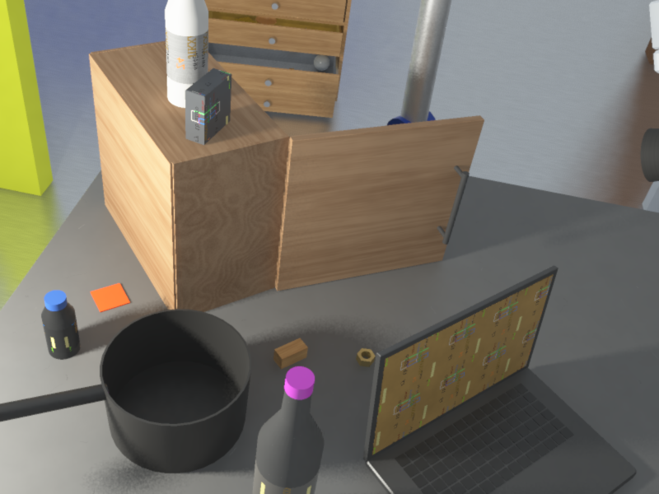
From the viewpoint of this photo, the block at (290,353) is 1.133m away.
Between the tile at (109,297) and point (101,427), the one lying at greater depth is the tile at (109,297).
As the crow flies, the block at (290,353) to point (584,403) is 0.476m.
